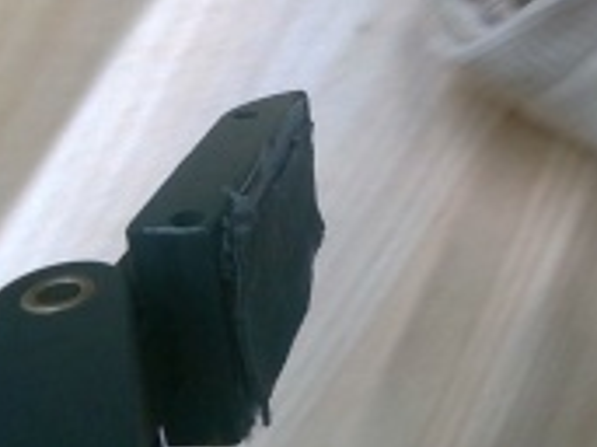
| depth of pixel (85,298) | 77 millimeters |
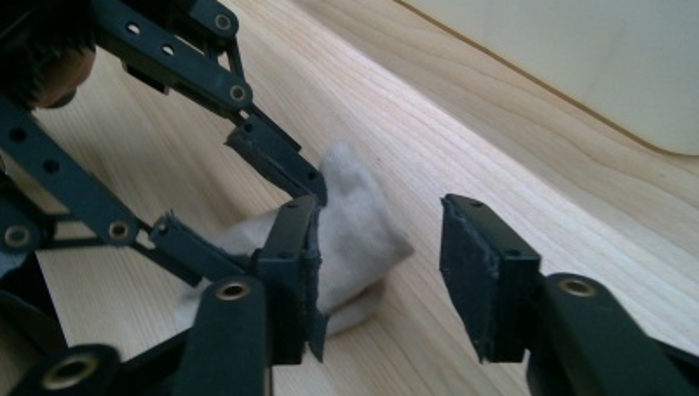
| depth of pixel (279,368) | 145 millimeters |
